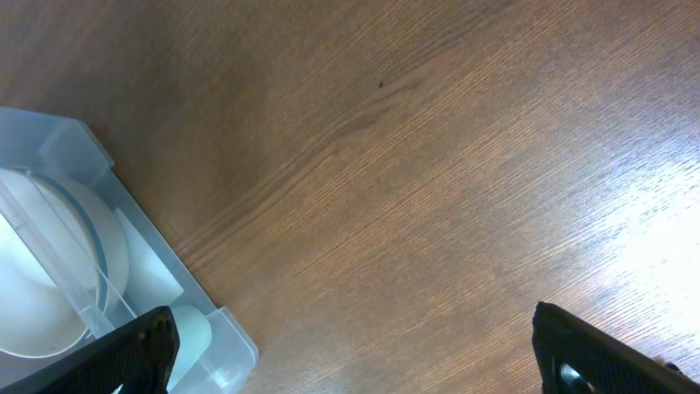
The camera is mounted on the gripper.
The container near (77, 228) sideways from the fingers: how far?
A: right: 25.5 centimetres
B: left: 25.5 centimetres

B

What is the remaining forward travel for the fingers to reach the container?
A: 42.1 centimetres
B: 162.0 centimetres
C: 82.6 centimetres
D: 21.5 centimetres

D

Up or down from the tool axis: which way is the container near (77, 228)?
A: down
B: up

A

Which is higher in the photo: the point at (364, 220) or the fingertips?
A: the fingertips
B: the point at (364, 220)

B

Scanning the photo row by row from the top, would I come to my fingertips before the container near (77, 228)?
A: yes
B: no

B

